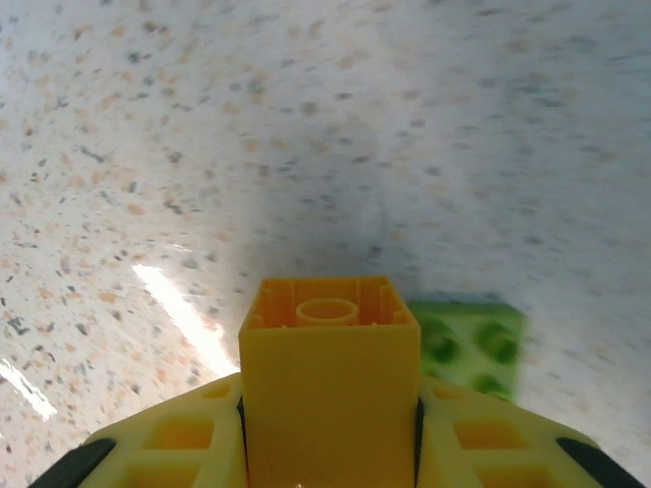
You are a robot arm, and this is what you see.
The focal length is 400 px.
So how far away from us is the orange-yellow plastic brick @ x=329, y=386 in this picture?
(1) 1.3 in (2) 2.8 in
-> 2
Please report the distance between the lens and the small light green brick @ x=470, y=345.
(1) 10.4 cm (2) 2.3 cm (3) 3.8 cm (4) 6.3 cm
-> 1
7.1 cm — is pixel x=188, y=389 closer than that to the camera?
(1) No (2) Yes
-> 1
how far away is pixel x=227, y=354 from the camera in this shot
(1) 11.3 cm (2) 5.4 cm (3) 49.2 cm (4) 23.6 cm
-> 1
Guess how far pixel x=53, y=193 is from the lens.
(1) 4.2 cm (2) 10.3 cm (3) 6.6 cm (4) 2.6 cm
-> 2
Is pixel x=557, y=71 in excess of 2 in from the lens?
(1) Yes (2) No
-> 1
